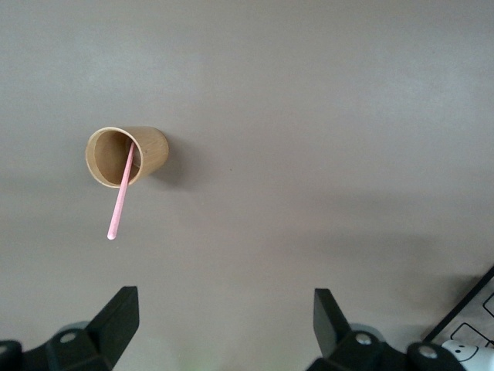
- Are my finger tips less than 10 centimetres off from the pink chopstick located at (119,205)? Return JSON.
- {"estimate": false}
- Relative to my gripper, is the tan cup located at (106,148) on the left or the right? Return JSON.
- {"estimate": "left"}
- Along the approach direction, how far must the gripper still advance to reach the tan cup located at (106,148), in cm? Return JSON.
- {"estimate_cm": 28.9}
